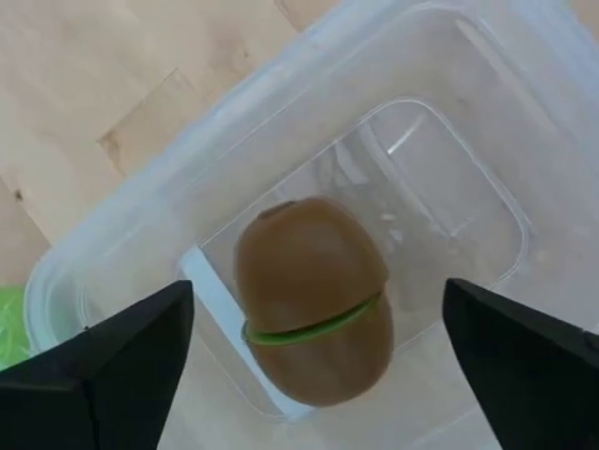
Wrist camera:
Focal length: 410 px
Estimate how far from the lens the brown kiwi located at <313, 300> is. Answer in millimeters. About 112 millimeters.
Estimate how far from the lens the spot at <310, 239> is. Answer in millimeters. About 115 millimeters.
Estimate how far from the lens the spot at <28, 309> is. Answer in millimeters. About 118 millimeters.
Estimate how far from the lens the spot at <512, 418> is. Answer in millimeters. About 81 millimeters.
